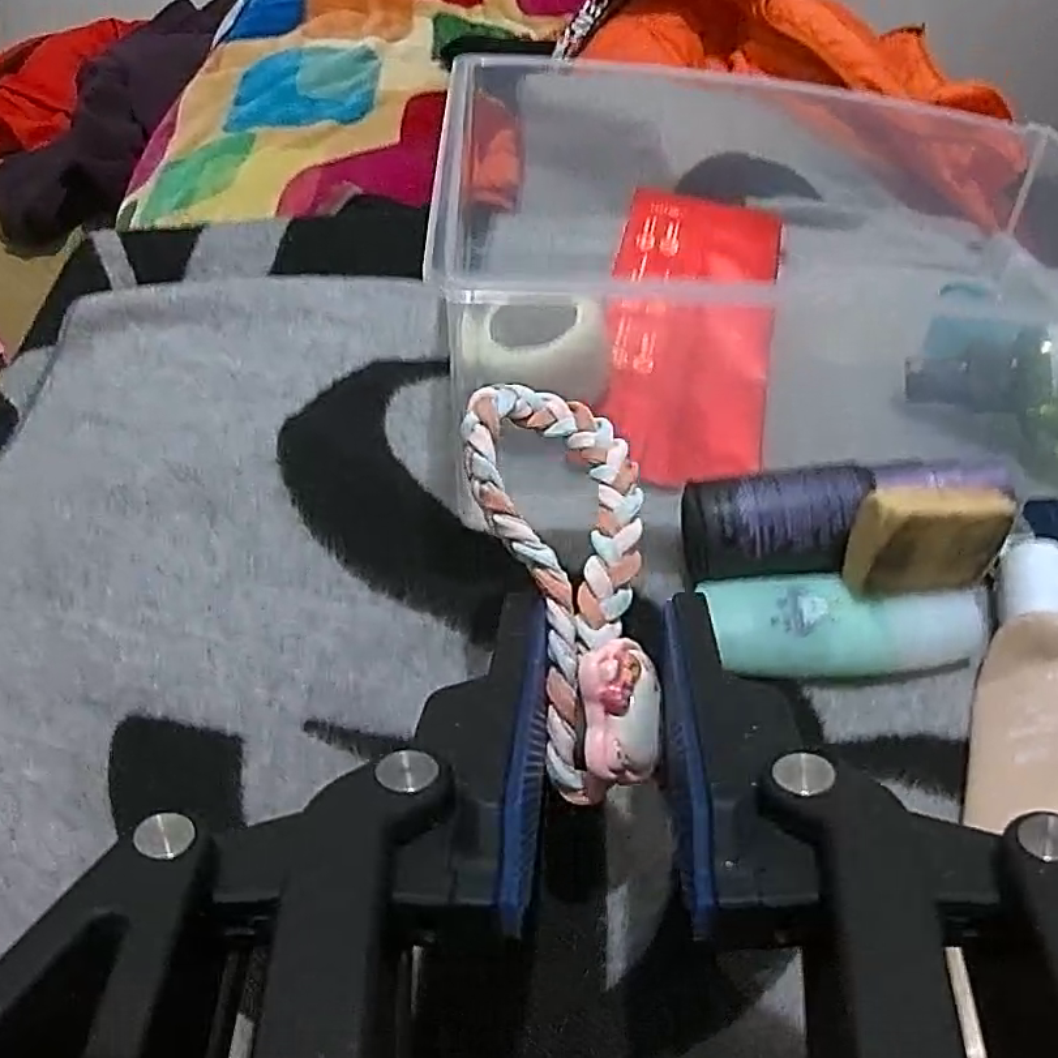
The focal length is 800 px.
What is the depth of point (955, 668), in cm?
17.6
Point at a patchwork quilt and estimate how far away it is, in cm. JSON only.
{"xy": [316, 101], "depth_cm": 59.2}
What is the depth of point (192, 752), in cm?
13.6
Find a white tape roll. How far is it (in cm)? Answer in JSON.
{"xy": [547, 343], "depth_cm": 16.1}
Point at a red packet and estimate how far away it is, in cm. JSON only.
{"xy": [685, 395], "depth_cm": 17.4}
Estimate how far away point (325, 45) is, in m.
0.64
